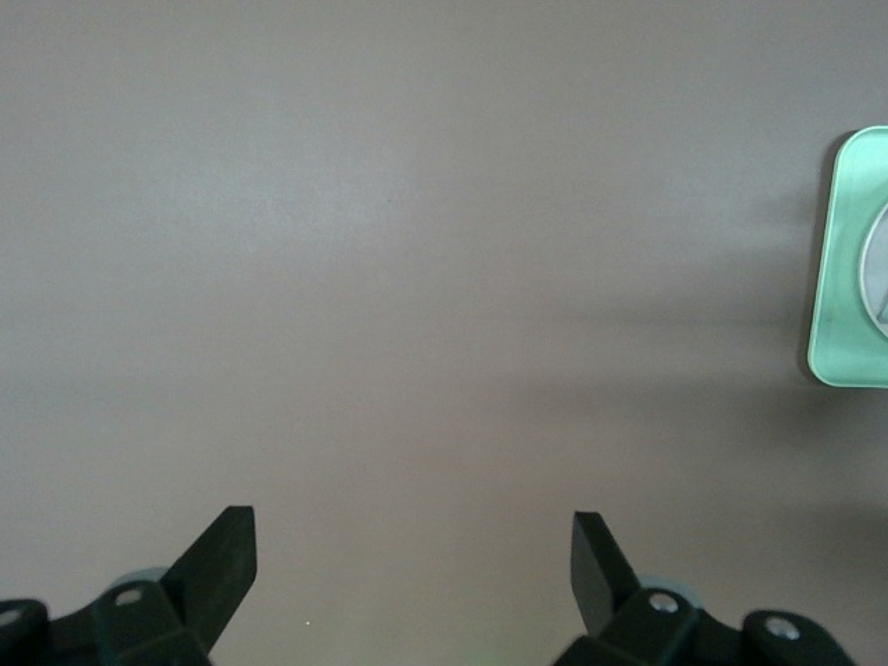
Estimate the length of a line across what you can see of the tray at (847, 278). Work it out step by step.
Real size ≈ 25.9 cm
Edge pixels: (847, 138), (847, 387)
Size in the image = 387 − 138 = 249 px
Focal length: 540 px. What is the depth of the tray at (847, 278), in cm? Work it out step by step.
Depth = focal length × real size ÷ size in the image = 540 × 25.9 ÷ 249 = 56.2 cm
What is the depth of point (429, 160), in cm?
55.8
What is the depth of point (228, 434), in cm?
61.2
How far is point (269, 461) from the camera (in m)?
0.616
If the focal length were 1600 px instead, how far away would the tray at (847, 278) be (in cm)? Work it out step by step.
Depth = focal length × real size ÷ size in the image = 1600 × 25.9 ÷ 249 = 166.4 cm
